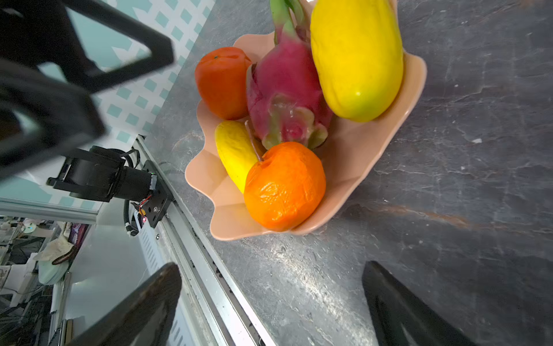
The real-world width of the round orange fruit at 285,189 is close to 57 millimeters.
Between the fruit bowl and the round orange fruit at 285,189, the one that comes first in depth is the round orange fruit.
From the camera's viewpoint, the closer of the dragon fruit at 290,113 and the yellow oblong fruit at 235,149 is the dragon fruit.
